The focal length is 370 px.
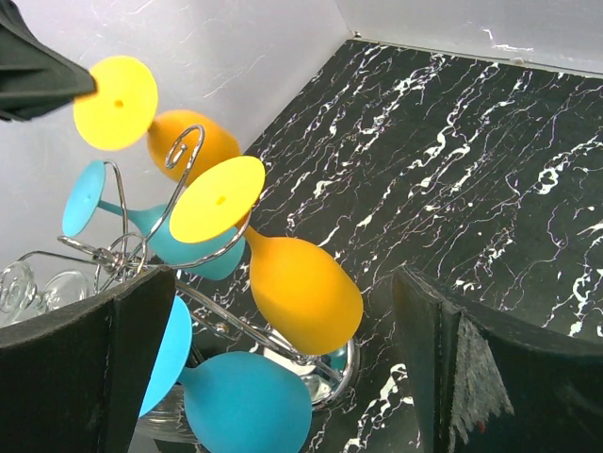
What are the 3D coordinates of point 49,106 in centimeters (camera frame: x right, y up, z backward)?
(-20.9, 10.2, -30.3)

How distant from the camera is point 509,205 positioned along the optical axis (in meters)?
0.490

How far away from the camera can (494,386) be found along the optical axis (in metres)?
0.075

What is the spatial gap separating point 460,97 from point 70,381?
2.224 feet

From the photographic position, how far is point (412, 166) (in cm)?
59.8

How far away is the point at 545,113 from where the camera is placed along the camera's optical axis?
0.530 meters

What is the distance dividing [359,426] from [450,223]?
0.292 meters

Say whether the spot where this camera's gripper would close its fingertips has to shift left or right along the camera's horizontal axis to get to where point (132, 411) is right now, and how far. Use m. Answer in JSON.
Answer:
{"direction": "left", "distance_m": 0.043}

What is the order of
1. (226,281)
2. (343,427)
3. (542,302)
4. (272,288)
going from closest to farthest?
1. (272,288)
2. (542,302)
3. (343,427)
4. (226,281)

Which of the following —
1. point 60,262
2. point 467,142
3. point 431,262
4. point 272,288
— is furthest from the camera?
point 60,262

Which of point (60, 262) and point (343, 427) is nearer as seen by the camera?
point (343, 427)

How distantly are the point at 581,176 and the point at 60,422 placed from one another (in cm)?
56.9

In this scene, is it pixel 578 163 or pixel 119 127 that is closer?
pixel 119 127

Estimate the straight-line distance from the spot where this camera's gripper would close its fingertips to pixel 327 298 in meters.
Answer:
0.142

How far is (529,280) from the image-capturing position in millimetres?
434

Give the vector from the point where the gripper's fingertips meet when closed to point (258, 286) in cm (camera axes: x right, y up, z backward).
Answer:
(-2.6, -2.8, -14.3)

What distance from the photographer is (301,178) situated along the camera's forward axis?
711mm

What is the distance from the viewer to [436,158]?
584mm

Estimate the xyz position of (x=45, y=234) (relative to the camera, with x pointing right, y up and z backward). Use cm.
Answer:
(-49.9, -0.9, -71.3)

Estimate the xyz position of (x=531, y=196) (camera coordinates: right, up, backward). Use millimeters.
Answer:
(301, 43, -481)

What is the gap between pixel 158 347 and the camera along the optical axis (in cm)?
13.1

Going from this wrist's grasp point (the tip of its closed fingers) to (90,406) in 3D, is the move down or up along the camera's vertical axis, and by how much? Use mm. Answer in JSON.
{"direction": "down", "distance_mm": 25}

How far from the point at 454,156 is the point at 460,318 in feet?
1.752

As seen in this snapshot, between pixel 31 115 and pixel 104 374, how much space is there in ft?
1.033

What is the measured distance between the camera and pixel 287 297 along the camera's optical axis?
280mm

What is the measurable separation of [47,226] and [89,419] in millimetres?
764

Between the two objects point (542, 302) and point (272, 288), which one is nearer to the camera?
point (272, 288)
